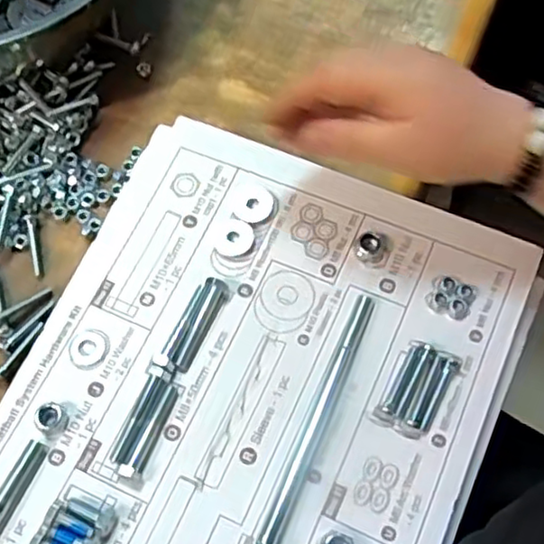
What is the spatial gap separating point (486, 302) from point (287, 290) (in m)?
0.111

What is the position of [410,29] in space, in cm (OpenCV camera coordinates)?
(9.9, -17.5, 50.2)

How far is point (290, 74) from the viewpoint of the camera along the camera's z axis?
48.0 centimetres

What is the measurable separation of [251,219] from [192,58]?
16.2 cm

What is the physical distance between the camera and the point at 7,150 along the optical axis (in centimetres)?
42.8

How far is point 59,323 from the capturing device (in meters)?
0.366

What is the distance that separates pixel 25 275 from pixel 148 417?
0.134 metres

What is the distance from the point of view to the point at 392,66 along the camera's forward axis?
1.029 feet

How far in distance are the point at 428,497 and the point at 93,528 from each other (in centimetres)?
16.8

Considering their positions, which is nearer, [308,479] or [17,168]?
[308,479]

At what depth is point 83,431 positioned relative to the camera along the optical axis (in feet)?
1.103

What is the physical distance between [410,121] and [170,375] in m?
0.173

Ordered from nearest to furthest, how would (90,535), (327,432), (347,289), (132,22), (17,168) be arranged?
(90,535) → (327,432) → (347,289) → (17,168) → (132,22)

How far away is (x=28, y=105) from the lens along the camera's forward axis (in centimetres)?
44.1

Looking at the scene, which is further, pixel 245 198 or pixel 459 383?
pixel 245 198

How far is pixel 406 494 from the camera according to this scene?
1.074 ft

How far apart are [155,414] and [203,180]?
150 millimetres

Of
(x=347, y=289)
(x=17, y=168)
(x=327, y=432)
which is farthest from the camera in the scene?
(x=17, y=168)

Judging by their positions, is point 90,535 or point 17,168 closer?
point 90,535

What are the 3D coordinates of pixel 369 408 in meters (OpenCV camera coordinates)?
(0.051, 0.072, 0.347)

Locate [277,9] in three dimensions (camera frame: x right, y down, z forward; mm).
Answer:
(3, -196, 513)

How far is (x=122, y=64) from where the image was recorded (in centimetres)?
48.2

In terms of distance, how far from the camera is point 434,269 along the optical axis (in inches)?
15.12
